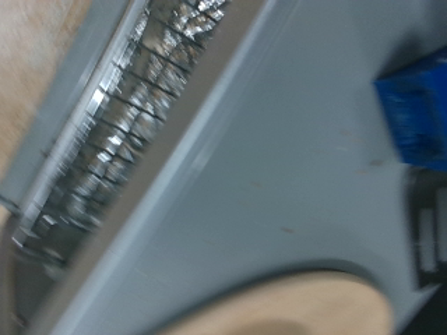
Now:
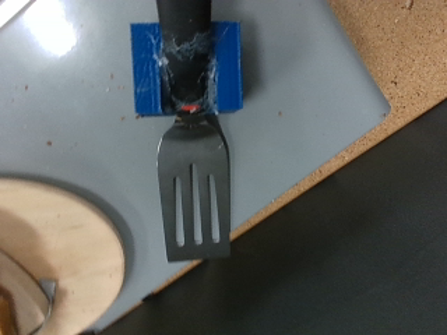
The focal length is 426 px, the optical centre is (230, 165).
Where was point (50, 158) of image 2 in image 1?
[292, 245]
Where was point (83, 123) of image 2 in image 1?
[319, 194]
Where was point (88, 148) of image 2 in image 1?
[328, 218]
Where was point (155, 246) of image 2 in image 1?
[409, 285]
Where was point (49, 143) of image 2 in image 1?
[288, 230]
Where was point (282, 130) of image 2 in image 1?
out of view
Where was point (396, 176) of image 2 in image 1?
out of view
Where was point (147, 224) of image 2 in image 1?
[398, 267]
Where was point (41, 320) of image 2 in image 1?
out of view
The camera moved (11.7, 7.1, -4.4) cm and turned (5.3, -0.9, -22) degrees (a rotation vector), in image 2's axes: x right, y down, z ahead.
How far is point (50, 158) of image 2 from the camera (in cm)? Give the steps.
Same point in image 1: (292, 245)
Lens distortion: small
Corrected for the turn = (292, 245) rotated by (-5.3, 0.9, 22) degrees = (257, 305)
Parallax in x = 257 - 50 = 207 px
Pixels from centre = 257 - 230 = 27 px
Depth = (focal length × move right - pixels from centre × move ahead) / parallax = (426 × 11.7 - 27 × (-4.4)) / 207 = (4984.2 - (-118.8)) / 207 = 5103 / 207 = 24.7 cm
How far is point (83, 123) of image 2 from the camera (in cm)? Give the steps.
Same point in image 1: (319, 194)
Lens distortion: small
Corrected for the turn = (319, 194) rotated by (-5.3, 0.9, 22) degrees = (302, 266)
Parallax in x = 302 - 83 = 219 px
Pixels from centre = 302 - 230 = 72 px
Depth = (focal length × move right - pixels from centre × move ahead) / parallax = (426 × 11.7 - 72 × (-4.4)) / 219 = (4984.2 - (-316.8)) / 219 = 5301 / 219 = 24.2 cm
